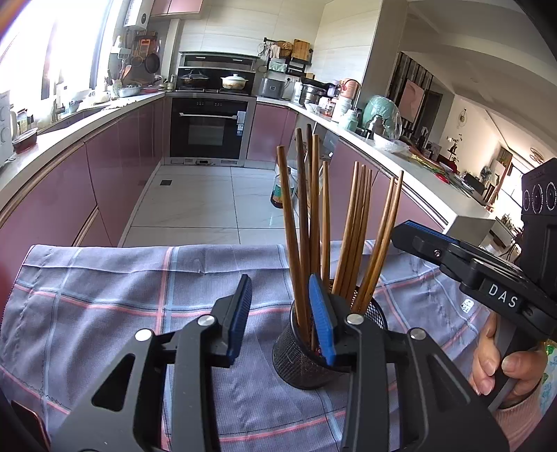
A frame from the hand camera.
**Does the camera see point <459, 260> from a shorter distance than point <407, 99>?**
yes

**Does the camera see point <269, 313> from a shorter distance than point <435, 288>?**
yes

**Does the camera see point <281, 74> from a shorter distance than point <409, 122>?**
yes

**i need the depth for point <417, 199>
[inches]**
26.3

